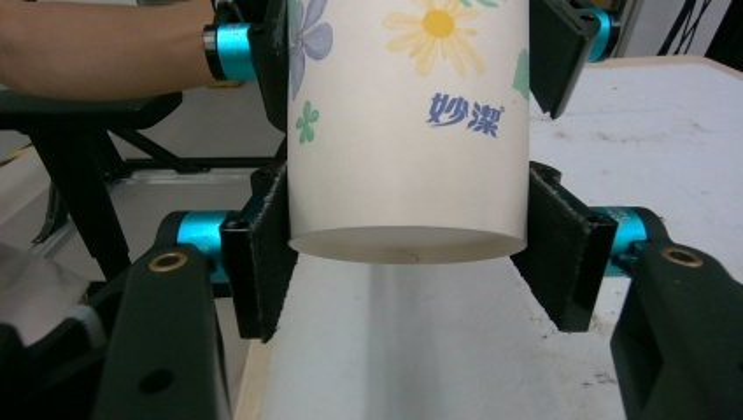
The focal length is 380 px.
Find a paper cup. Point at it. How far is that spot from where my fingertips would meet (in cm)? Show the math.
Where the fingertips would meet: pixel (401, 231), depth ≈ 11.2 cm
Paper cup: pixel (409, 69), depth ≈ 7.7 cm
Forward = object depth - fingertip depth = 7.7 - 11.2 = -3.5 cm
Right of the fingertips ≈ -0.1 cm
Down from the fingertips ≈ -3.5 cm
Total distance = sqrt(forward^2 + right^2 + down^2) = sqrt((-3.5)^2 + (-0.1)^2 + (-3.5)^2) = 5.0 cm
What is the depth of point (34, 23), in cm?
30.0
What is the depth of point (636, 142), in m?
0.35
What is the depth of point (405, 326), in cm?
21.0
